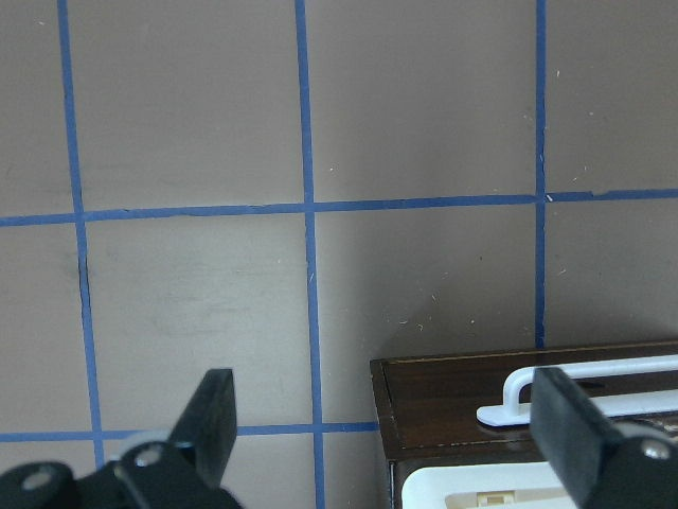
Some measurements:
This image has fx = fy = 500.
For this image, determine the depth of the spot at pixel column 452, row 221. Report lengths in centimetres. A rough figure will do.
approximately 52 centimetres

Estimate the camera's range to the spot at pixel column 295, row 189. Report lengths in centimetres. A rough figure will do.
approximately 51 centimetres

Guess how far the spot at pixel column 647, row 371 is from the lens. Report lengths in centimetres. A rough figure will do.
approximately 40 centimetres

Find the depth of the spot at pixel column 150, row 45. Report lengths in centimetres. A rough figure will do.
approximately 50 centimetres

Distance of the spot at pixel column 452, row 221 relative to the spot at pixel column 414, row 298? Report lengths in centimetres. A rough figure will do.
approximately 9 centimetres

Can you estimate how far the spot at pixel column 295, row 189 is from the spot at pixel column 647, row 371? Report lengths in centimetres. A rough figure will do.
approximately 36 centimetres

